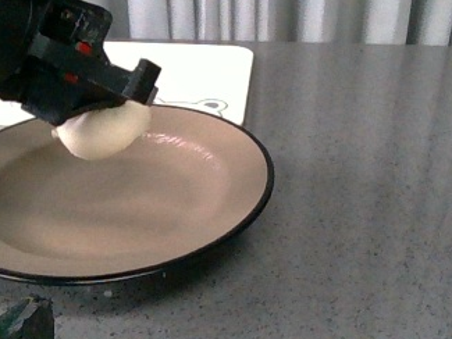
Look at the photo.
Looking down the gripper's axis, the fingertips are behind the bun at (x=102, y=131) by 205 millimetres.
The gap between the jaw tips and the plate at (x=195, y=209) is about 280 millimetres.
In this image, the bun at (x=102, y=131) sits on the gripper's left.
